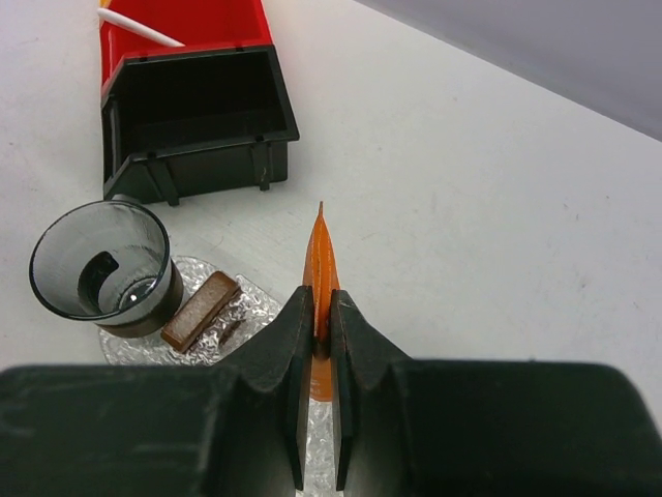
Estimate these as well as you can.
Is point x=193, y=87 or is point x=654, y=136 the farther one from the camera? point x=654, y=136
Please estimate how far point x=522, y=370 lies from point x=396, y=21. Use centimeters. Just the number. 61.8
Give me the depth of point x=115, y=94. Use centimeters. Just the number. 39.2
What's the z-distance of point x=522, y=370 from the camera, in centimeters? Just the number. 3.3
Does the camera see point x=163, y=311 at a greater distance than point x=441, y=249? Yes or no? no
